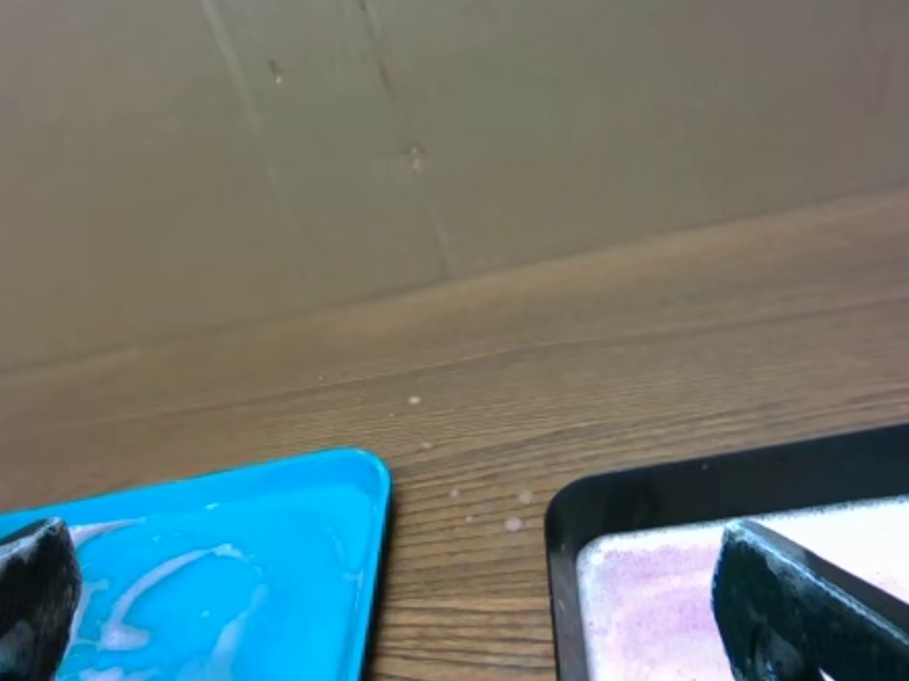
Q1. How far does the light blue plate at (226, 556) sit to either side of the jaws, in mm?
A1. 100 millimeters to the left.

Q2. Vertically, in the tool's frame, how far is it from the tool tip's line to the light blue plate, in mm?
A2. 225 millimeters down.

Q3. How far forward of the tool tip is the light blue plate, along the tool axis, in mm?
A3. About 225 millimeters.

